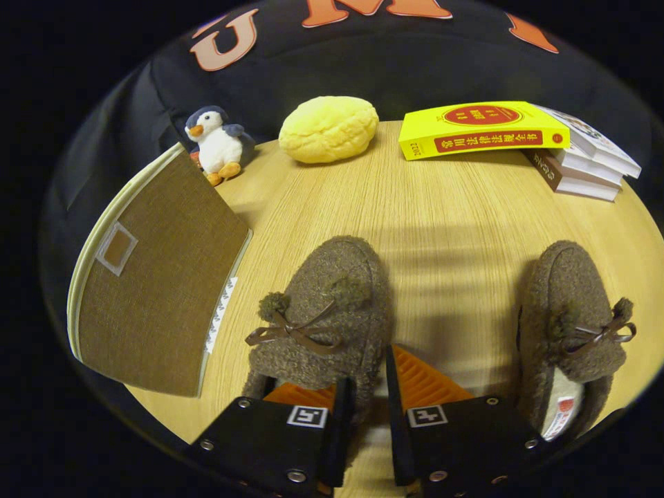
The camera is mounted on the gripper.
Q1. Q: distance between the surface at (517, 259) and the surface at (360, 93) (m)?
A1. roughly 0.542 metres

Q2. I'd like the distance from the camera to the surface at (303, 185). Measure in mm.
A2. roughly 335 millimetres

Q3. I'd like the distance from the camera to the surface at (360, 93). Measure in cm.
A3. roughly 43.0 centimetres

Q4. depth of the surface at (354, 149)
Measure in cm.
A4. roughly 31.9 centimetres

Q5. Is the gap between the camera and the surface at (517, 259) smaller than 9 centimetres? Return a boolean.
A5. false

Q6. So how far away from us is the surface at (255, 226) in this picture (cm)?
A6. roughly 31.4 centimetres

